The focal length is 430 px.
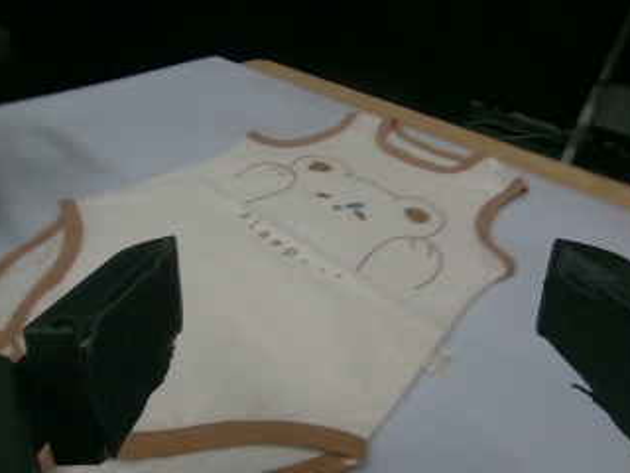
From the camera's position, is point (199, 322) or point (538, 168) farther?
point (538, 168)

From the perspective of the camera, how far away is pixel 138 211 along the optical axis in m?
0.349

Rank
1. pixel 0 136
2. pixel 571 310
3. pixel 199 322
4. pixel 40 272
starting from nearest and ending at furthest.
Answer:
pixel 571 310 → pixel 199 322 → pixel 40 272 → pixel 0 136

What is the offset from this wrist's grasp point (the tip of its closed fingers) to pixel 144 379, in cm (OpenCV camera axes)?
(-3.9, 1.9, -3.7)

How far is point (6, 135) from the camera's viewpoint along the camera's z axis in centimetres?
44.2

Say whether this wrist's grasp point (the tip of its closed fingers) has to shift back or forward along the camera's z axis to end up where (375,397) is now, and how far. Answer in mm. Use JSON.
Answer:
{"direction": "forward", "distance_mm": 118}

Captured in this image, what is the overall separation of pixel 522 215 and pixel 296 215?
0.654 ft

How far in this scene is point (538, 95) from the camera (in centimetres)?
208.8

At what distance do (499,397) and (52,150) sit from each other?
443 mm

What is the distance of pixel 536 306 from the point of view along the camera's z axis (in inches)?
11.37

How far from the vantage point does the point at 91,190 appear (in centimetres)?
37.1

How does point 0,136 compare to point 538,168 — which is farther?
point 538,168

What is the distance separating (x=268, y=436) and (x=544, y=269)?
0.236m

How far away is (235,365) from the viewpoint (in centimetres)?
24.0

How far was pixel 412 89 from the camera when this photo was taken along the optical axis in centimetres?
176.2

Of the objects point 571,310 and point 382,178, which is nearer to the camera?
point 571,310

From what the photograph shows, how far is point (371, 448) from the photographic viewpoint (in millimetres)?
208

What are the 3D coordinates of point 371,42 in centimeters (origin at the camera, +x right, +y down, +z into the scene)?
(22.4, -77.7, 170.8)

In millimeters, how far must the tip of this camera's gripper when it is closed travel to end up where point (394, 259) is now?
213

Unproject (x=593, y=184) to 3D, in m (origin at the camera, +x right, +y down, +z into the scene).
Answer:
(0.310, -0.058, 0.472)

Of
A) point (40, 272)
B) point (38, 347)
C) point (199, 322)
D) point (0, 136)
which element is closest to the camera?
point (38, 347)

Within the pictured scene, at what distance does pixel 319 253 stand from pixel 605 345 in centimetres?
25.2

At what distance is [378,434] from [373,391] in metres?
0.024

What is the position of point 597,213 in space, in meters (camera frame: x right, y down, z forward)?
(0.256, -0.021, 0.385)

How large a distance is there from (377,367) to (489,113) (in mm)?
2306

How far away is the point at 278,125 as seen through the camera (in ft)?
1.620

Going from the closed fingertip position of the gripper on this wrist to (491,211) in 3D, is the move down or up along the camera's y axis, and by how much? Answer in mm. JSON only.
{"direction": "up", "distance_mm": 28}
